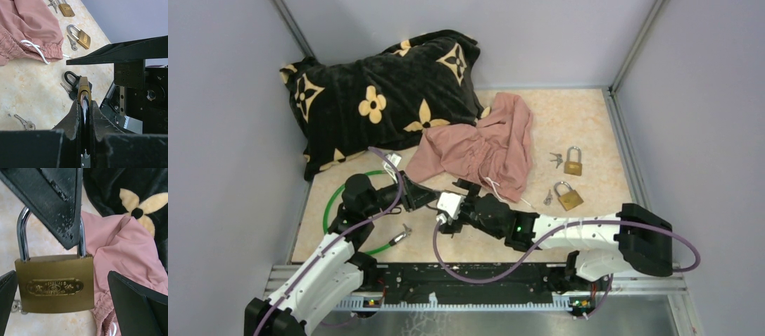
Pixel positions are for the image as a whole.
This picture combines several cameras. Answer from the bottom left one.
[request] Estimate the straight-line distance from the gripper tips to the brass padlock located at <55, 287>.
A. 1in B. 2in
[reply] A
